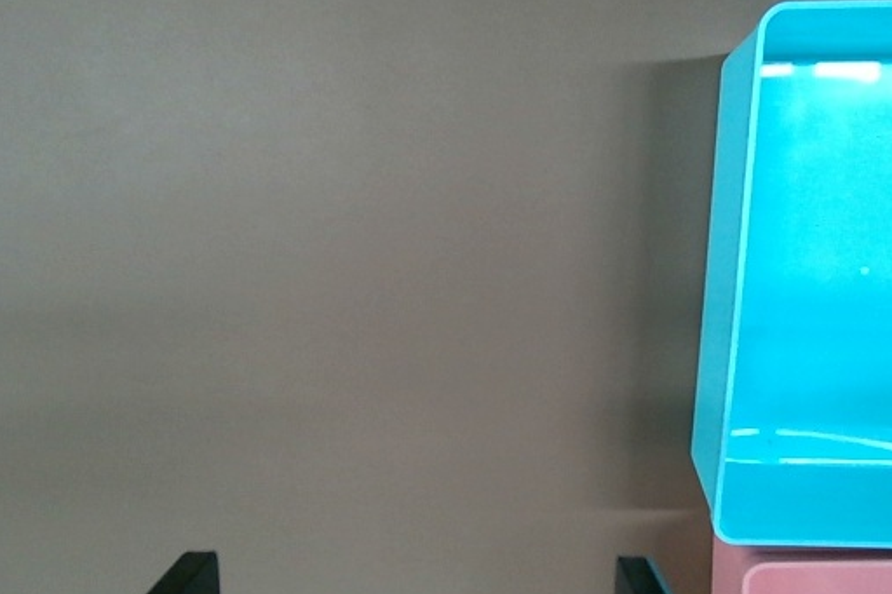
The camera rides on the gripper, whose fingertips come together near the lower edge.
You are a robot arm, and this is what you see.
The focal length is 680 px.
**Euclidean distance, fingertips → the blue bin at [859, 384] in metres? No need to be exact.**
Something like 0.45 m.

